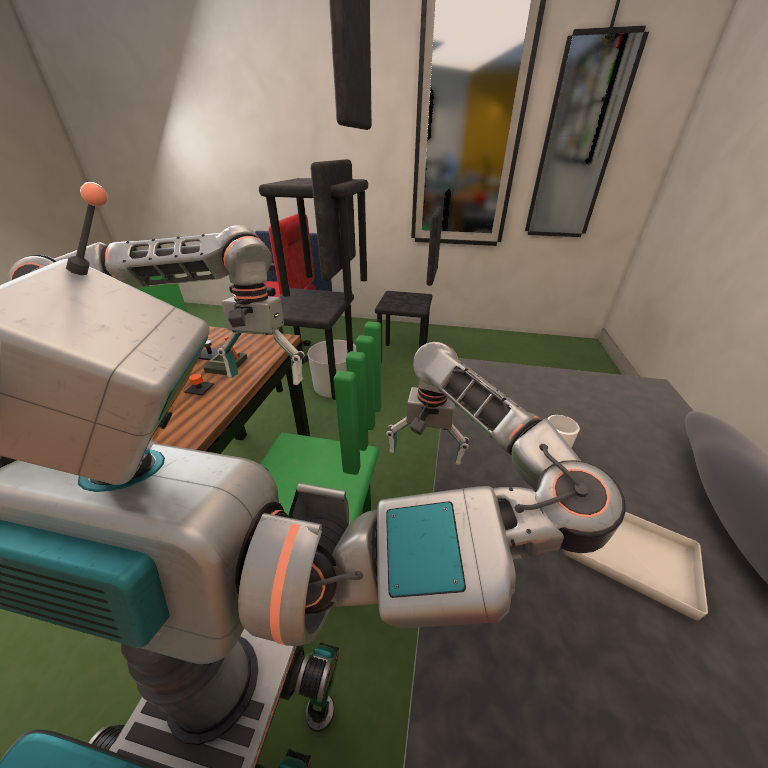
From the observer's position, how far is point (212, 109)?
119.10 inches

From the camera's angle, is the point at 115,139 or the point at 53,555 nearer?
the point at 53,555

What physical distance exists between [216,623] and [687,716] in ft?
2.565

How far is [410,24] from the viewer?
247.3 centimetres

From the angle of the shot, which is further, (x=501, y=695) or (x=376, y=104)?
(x=376, y=104)

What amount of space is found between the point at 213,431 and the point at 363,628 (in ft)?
3.217

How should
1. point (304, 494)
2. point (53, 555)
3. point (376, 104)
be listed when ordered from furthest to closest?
point (376, 104)
point (304, 494)
point (53, 555)

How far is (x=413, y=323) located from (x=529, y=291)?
1.198m

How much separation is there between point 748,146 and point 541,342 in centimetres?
180.8

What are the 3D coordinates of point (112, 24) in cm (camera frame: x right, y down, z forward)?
(-225.1, -298.1, 283.1)

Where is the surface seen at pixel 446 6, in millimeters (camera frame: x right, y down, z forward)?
(435, -2626, 2375)

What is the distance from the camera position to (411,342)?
338.7 centimetres

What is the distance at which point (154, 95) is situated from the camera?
10.028 ft

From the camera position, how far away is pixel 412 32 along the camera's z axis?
2.494 m

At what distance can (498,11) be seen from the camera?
2338mm

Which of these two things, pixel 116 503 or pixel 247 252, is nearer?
pixel 116 503

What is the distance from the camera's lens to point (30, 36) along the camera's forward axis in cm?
299.8

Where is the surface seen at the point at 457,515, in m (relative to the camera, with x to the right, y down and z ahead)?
(0.093, 0.166, 0.432)

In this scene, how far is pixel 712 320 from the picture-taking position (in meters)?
2.007

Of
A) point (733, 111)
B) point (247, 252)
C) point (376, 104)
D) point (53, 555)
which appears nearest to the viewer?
point (53, 555)

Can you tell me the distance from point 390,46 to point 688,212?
8.057ft

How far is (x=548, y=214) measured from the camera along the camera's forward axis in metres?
2.935

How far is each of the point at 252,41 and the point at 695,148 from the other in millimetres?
3385
